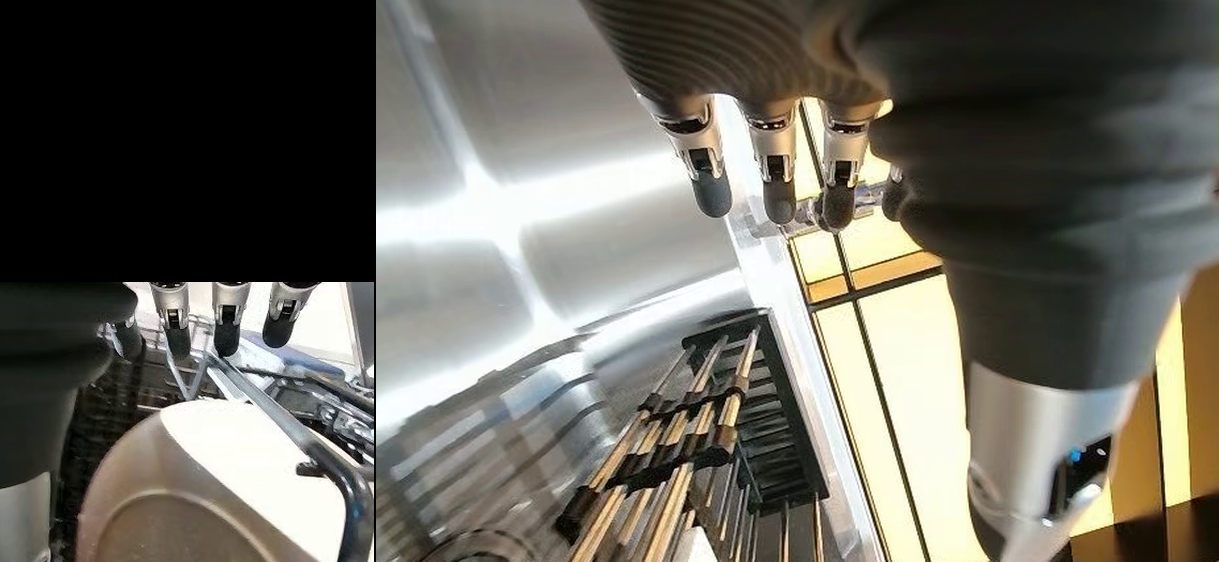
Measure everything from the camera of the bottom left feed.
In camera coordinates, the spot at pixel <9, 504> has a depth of 71 mm.
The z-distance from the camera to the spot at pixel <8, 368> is 56 mm.
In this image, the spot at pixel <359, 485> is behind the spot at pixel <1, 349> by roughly 20 mm.
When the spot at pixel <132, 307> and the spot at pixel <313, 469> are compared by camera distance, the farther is the spot at pixel <313, 469>.
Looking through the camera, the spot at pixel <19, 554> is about 78 mm away.
